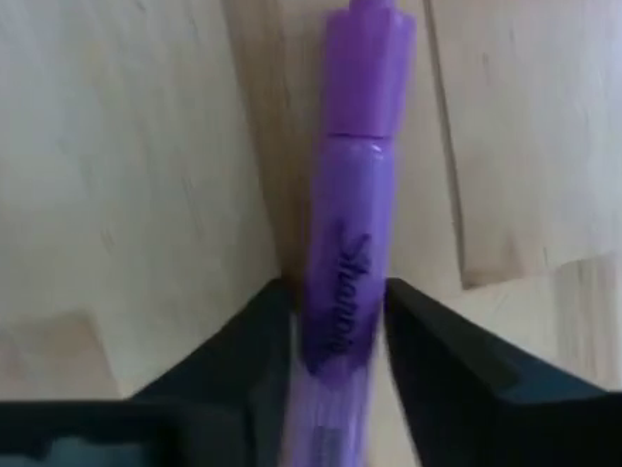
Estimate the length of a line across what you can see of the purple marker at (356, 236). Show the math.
True size ≈ 1.6 cm
Edge pixels: (312, 232), (387, 240)
Size in the image = √((387 − 312)² + (240 − 232)²) = 75 px
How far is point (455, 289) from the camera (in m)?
0.121
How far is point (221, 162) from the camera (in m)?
0.105
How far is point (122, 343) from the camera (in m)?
0.111
